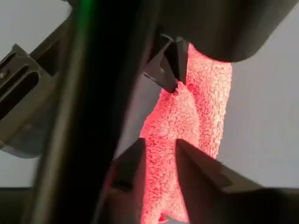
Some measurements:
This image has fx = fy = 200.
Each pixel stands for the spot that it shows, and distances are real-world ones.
Length of the straight line joining pixel <39, 148> and pixel <177, 103>?
Answer:
4.1 inches
Report the depth value at pixel <39, 148>.
Answer:
3.3 inches
Tell me how far into the scene pixel <0, 58> sits, measured from the camera.
Answer:
8.9 inches
Tell me the depth offset from pixel <196, 138> to pixel <275, 111>.
Answer:
2.5 inches
In three-dimensional space, how far apart are pixel <196, 138> and pixel <167, 46>?
Answer:
2.9 inches
From this vantage point, how far off is pixel <177, 103>?
Answer:
6.2 inches
How much distance separates the camera from pixel <167, 46>?
Answer:
5.0 inches
